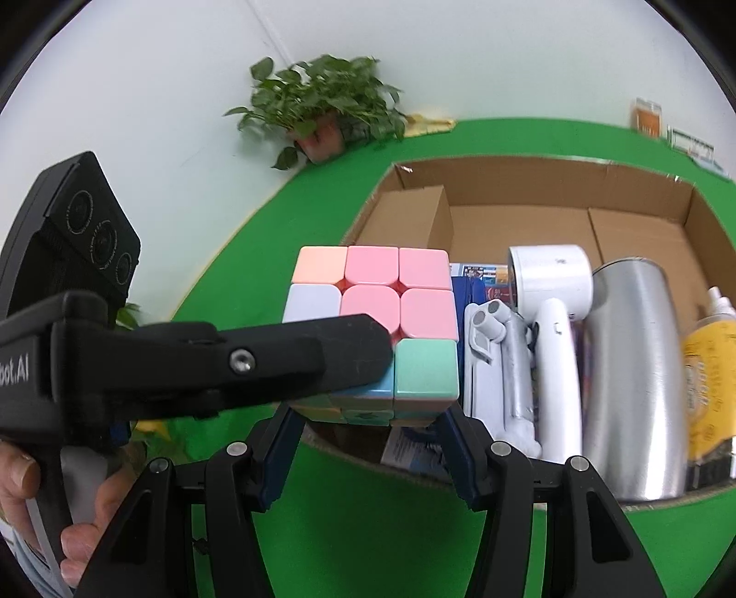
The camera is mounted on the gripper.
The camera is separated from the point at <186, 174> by 552 millimetres.
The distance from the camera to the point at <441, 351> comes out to 89 millimetres.
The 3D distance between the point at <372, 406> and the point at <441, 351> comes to 29 millimetres.
